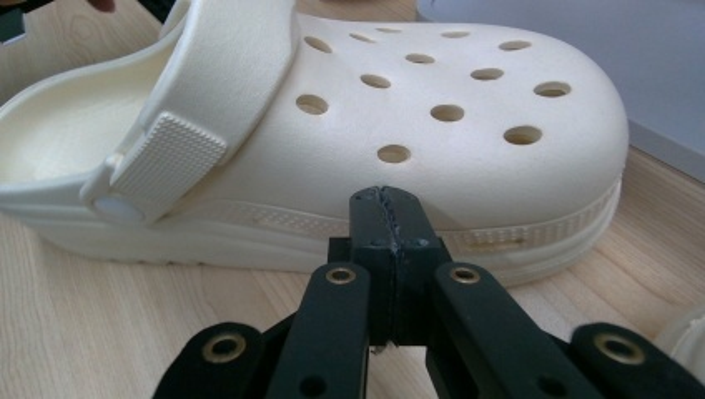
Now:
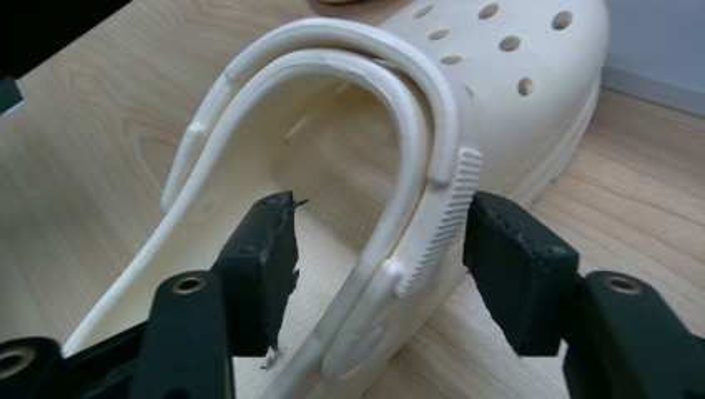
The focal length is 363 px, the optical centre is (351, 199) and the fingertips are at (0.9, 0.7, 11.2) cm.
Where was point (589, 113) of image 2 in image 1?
[506, 130]
